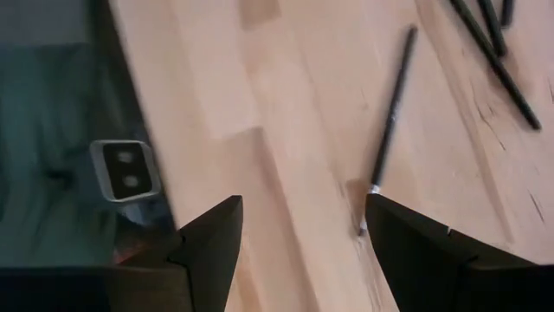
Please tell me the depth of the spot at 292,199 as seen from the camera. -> 20.5 centimeters
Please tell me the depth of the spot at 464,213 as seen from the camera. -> 17.7 centimeters
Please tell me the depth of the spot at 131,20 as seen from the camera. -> 23.3 centimeters
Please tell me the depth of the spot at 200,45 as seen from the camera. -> 21.8 centimeters
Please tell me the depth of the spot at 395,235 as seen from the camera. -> 8.3 centimeters
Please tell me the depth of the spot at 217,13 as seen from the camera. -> 21.3 centimeters
